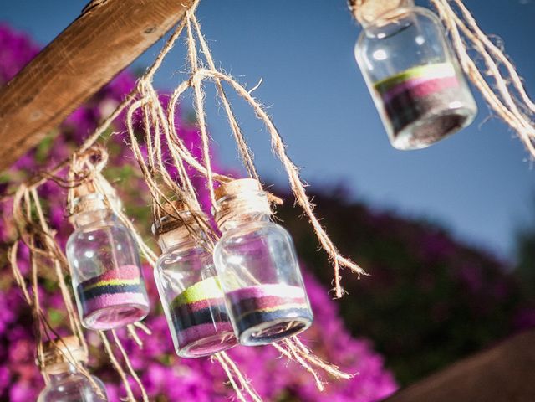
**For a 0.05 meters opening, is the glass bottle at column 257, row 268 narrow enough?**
yes

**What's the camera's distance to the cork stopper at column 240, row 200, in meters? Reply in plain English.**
Maybe 0.459 meters.

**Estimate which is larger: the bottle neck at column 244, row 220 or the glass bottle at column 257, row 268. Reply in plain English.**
The glass bottle, I'd say.

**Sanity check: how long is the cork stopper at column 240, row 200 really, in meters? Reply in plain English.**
Somewhere around 0.022 meters.

